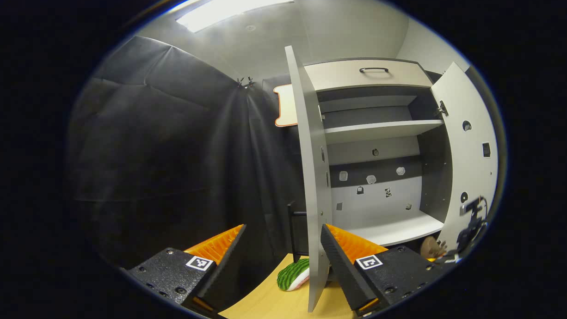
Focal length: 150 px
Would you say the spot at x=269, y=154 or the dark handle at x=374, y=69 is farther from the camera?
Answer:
the spot at x=269, y=154
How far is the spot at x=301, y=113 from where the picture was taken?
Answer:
19.5 centimeters
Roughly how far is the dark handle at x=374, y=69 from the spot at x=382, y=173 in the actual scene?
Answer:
51.7 centimeters
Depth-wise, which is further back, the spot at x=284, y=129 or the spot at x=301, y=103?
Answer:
the spot at x=284, y=129
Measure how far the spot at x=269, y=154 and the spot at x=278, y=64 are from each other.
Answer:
172.8 centimeters
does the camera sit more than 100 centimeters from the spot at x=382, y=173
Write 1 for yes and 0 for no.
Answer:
0
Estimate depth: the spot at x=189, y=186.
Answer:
43.1 centimeters
